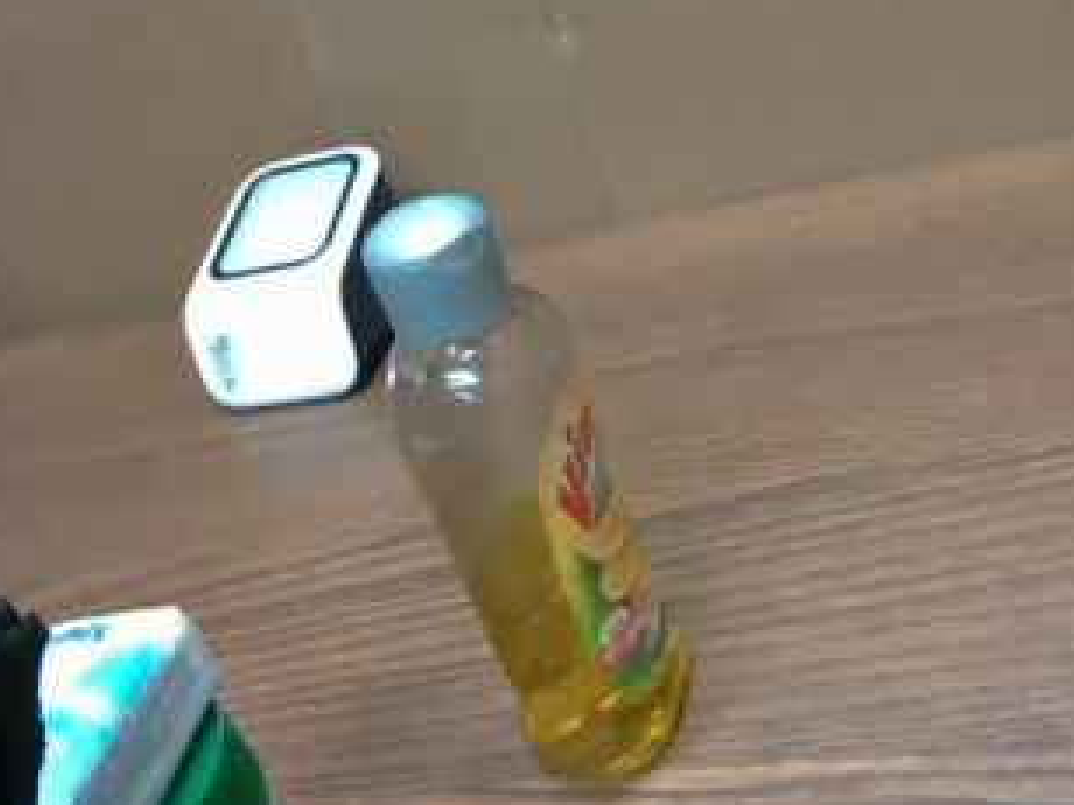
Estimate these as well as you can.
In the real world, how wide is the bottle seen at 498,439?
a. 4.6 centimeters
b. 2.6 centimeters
a
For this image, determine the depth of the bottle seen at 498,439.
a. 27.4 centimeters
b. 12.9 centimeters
a
